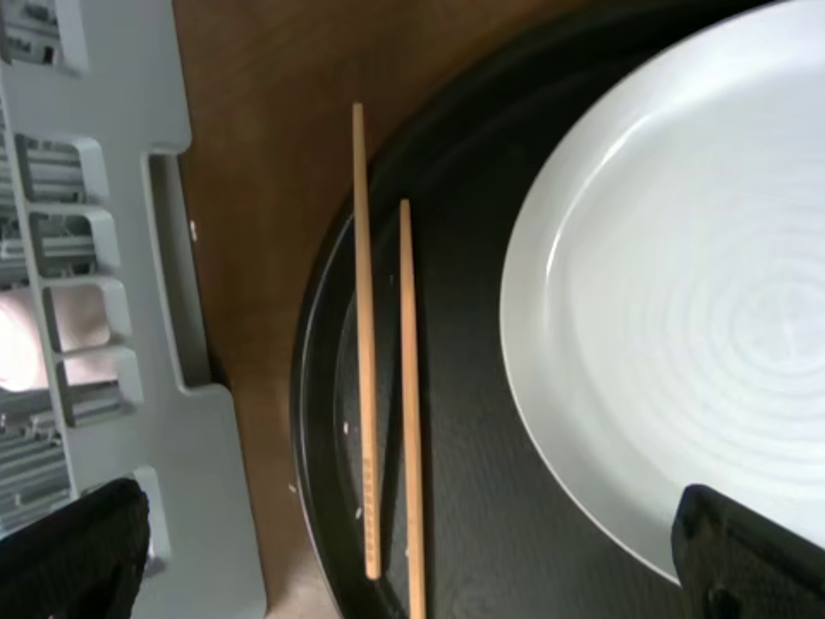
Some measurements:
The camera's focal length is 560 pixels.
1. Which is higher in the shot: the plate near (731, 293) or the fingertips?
In the shot, the plate near (731, 293) appears higher than the fingertips.
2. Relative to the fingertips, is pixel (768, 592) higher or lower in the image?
In the image, pixel (768, 592) appears lower than the fingertips.
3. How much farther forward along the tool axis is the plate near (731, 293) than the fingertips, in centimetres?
It's 10.1 centimetres.
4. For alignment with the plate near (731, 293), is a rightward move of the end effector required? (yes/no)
yes
